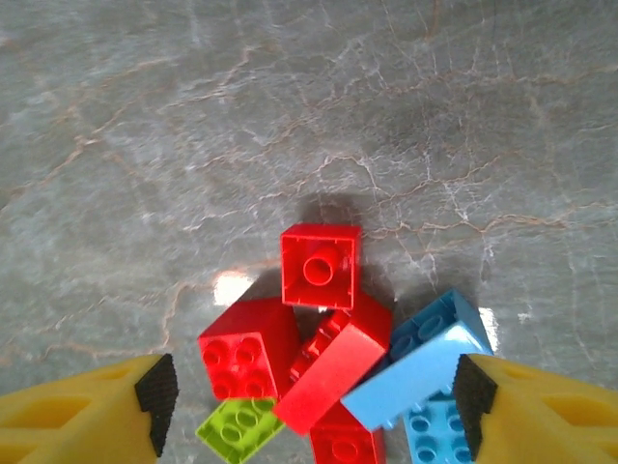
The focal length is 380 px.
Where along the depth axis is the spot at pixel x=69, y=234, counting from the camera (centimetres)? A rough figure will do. About 22 cm
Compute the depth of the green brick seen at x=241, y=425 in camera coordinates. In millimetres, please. About 203 mm
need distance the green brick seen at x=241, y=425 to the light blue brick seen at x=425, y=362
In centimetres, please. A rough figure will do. About 11 cm
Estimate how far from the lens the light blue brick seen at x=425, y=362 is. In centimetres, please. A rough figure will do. About 15 cm
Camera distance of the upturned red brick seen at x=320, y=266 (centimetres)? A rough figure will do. About 16 cm
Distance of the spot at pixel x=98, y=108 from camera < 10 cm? No
